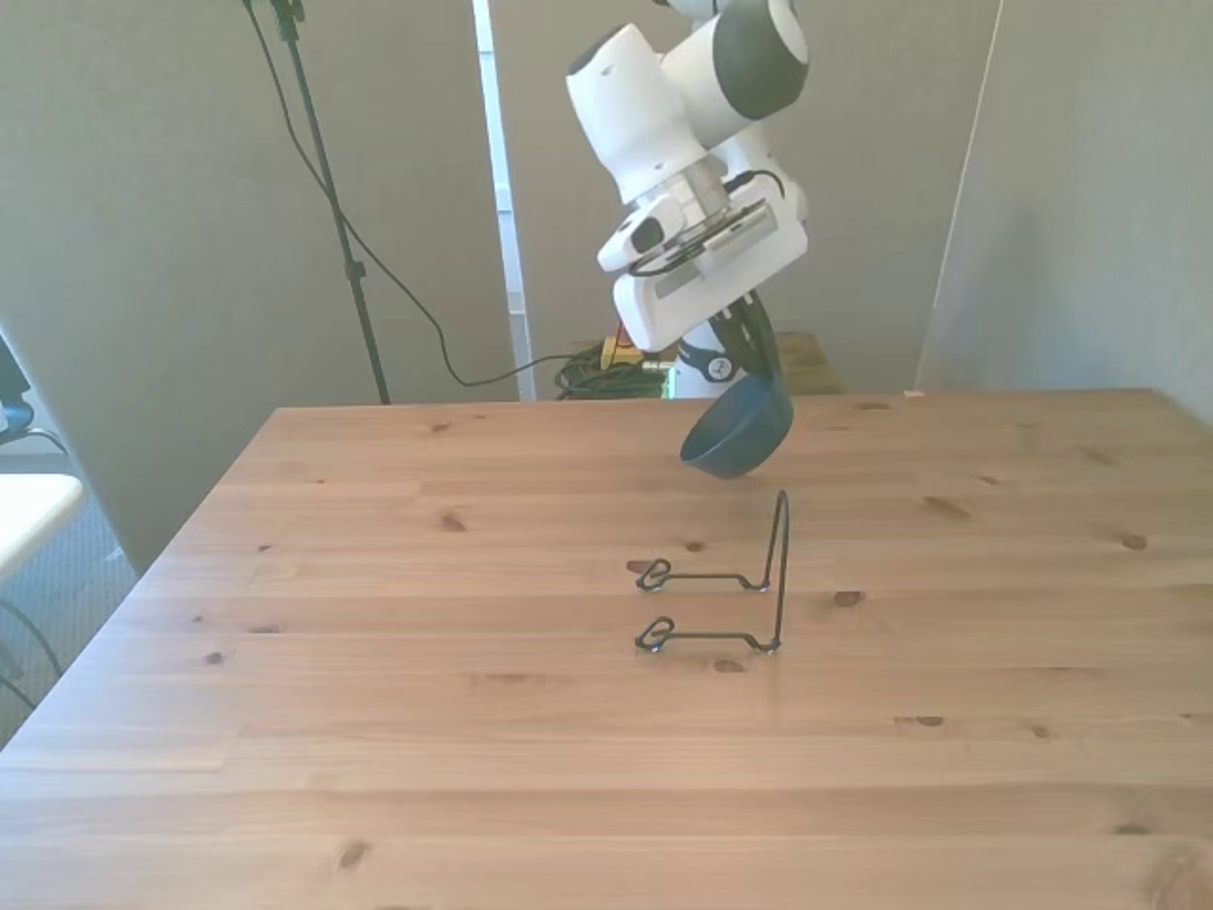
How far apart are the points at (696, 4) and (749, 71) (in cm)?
23.8
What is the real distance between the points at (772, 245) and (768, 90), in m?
0.133
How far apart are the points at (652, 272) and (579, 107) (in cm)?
15.4
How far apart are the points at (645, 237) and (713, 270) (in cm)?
7.9
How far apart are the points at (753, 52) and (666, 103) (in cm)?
8.4
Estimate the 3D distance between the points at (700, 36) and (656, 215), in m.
0.167
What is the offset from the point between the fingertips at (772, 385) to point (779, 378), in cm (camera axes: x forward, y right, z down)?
-1.1, 0.5, -0.6
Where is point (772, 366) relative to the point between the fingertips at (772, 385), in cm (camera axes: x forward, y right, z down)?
-1.5, -0.3, -1.7
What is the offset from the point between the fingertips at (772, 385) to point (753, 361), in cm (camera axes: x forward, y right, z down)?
-2.3, -2.3, -2.2
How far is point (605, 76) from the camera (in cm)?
61.5
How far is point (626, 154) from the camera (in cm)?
63.7
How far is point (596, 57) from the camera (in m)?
0.615
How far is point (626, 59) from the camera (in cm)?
61.2
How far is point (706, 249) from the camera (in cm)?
68.1
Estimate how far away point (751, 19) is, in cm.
62.0
